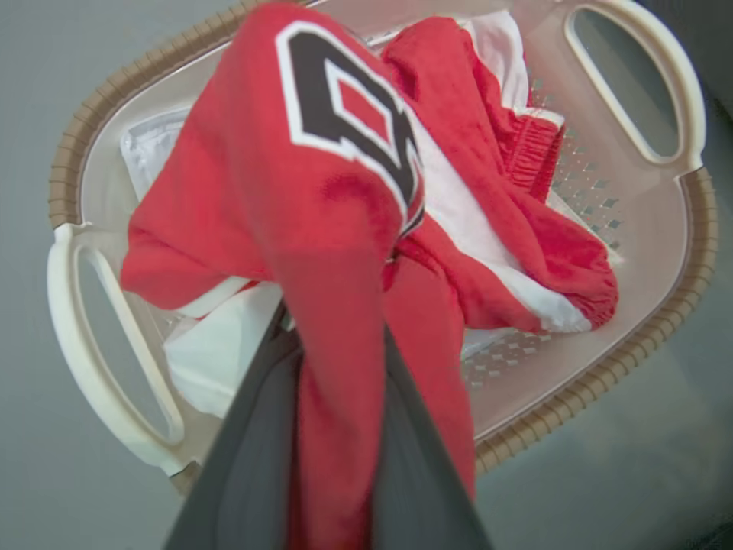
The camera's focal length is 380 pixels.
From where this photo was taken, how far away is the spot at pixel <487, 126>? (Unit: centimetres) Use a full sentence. The depth at the spot at pixel <487, 126> is 20.4 centimeters.
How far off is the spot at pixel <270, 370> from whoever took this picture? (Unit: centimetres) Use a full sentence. The range from the camera to the spot at pixel <270, 370> is 7.4 centimeters.
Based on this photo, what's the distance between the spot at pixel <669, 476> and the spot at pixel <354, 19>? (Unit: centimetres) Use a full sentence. The actual distance between the spot at pixel <669, 476> and the spot at pixel <354, 19> is close to 45.8 centimeters.
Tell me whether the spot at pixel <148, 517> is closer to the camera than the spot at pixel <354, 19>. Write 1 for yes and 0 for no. 0
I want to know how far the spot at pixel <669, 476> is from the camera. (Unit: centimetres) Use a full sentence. From the viewpoint of this photo, the spot at pixel <669, 476> is 36.1 centimeters away.
